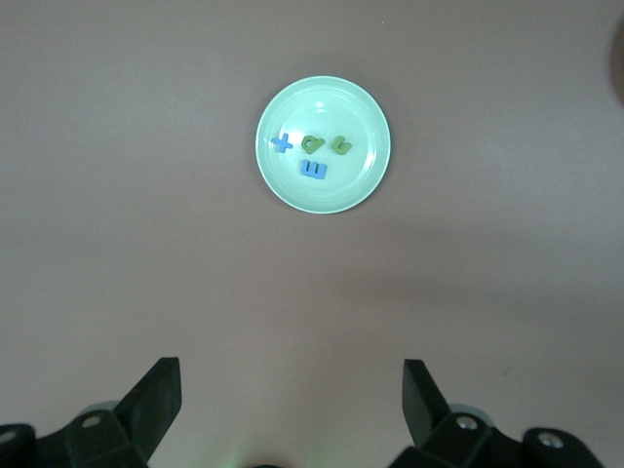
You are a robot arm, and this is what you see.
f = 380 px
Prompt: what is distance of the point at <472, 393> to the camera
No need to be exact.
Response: Roughly 26 inches.

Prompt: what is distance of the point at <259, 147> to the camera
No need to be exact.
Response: Roughly 22 inches.

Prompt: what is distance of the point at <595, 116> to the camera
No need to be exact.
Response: Roughly 22 inches.

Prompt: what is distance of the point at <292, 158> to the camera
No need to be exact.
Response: Roughly 23 inches.

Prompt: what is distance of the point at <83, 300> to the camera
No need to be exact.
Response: Roughly 25 inches.

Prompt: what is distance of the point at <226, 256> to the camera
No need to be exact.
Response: Roughly 24 inches.

